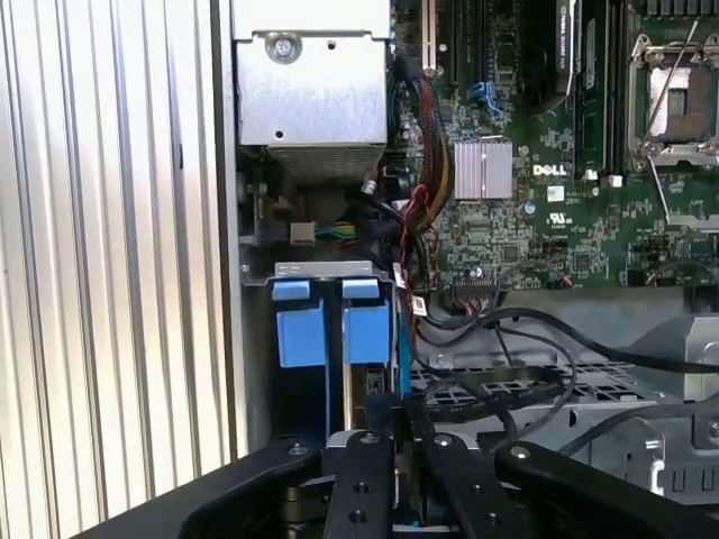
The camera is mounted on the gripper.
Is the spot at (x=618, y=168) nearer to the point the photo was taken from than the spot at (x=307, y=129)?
No
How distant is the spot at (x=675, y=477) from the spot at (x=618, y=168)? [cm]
21.5
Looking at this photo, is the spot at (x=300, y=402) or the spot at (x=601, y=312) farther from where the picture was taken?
spot at (x=601, y=312)
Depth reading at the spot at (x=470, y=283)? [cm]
34.3
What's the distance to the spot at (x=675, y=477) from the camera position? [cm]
27.9
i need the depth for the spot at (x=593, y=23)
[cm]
31.7
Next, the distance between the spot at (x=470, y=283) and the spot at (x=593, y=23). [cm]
20.8
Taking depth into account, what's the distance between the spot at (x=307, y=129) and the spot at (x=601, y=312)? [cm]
30.1
